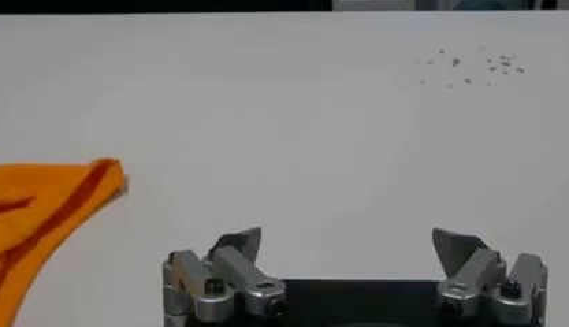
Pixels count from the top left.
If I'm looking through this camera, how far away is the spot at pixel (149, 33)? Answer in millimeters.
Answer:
The z-distance from the camera to the spot at pixel (149, 33) is 655 millimeters.
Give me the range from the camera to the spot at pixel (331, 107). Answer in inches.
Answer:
The camera is separated from the spot at pixel (331, 107) by 17.9 inches.
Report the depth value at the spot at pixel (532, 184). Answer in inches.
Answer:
The z-distance from the camera to the spot at pixel (532, 184) is 13.3 inches.
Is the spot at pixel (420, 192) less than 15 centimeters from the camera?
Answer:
No.
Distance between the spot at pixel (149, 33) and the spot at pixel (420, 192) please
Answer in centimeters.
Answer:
The distance of the spot at pixel (149, 33) from the spot at pixel (420, 192) is about 47.8 centimeters.
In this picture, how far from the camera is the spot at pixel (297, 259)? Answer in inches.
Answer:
The spot at pixel (297, 259) has a depth from the camera of 12.5 inches.
